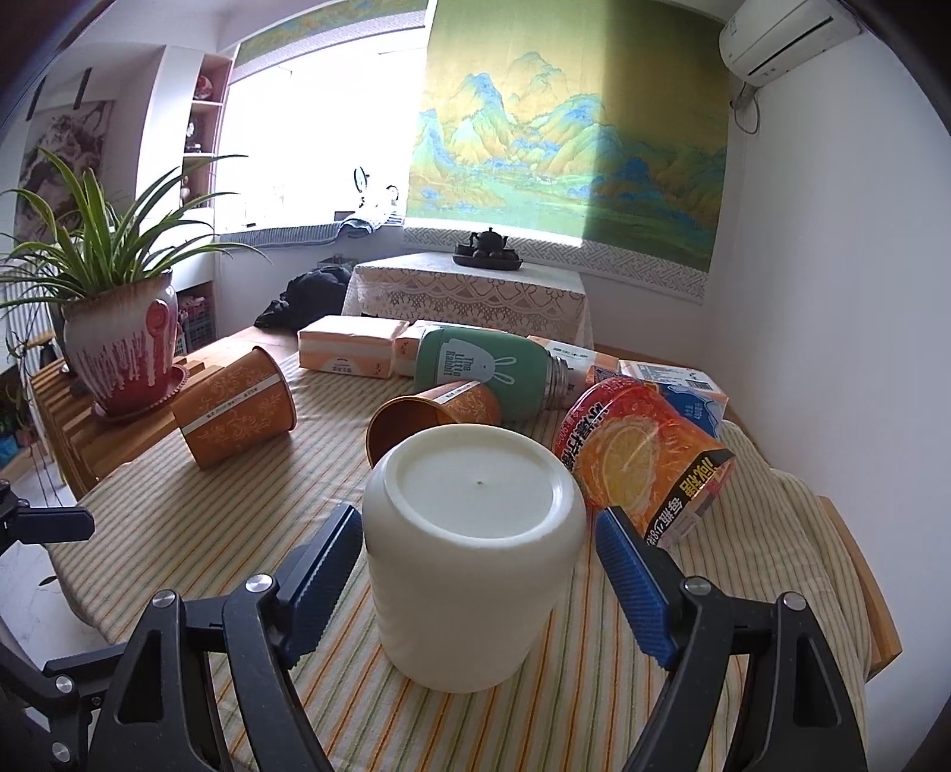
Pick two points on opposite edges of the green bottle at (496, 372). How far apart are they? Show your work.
Physical size ≈ 12.9 cm
Edge pixels: (420, 344), (563, 397)
Apparent size = √((563 - 420)² + (397 - 344)²) = 153 px
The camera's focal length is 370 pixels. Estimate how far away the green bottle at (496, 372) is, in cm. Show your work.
Depth = focal length · physical size / apparent size = 370 · 12.9 / 153 = 31.2 cm
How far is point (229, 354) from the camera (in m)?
1.157
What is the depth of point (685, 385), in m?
0.334
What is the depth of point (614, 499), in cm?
19.8
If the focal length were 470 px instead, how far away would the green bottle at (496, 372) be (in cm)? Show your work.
Depth = focal length · physical size / apparent size = 470 · 12.9 / 153 = 39.6 cm
